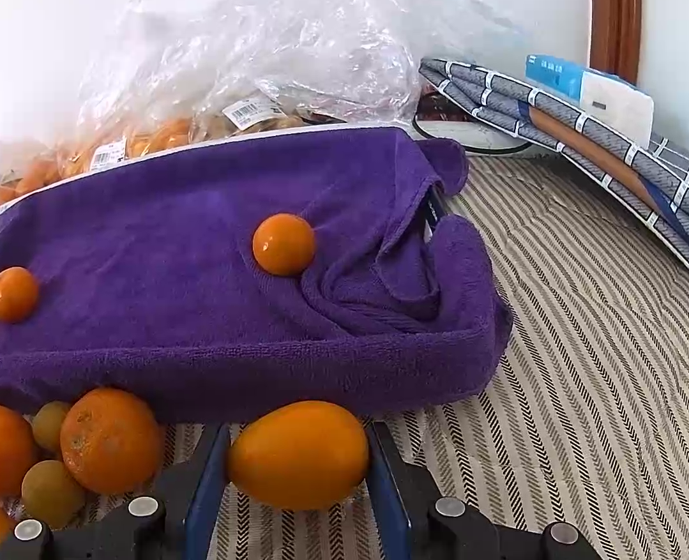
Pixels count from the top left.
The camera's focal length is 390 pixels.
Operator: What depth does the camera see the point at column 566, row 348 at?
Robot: Approximately 16.1 cm.
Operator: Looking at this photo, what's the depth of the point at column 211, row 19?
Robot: Roughly 33.8 cm from the viewpoint.
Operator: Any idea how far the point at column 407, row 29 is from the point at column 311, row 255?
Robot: It comes to 21.5 cm.
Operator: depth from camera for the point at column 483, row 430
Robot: Somewhere near 13.3 cm.
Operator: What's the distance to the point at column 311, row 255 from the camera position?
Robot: Roughly 19.2 cm from the viewpoint.
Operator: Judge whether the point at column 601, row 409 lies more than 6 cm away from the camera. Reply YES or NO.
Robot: YES
